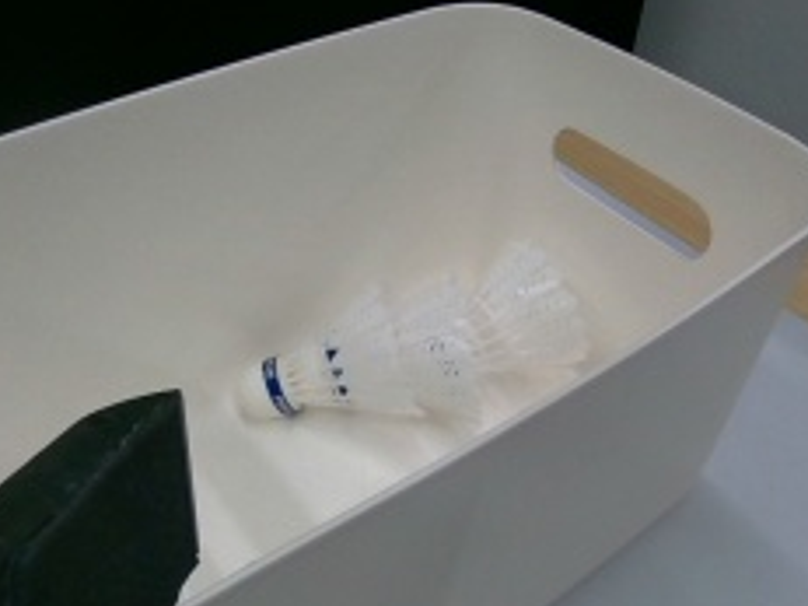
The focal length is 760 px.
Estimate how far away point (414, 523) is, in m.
0.16
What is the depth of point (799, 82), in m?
1.35
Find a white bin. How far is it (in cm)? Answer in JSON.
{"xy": [64, 271], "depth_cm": 26.7}
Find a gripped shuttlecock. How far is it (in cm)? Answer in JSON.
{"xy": [404, 359], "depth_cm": 31.9}
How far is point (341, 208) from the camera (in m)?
0.33
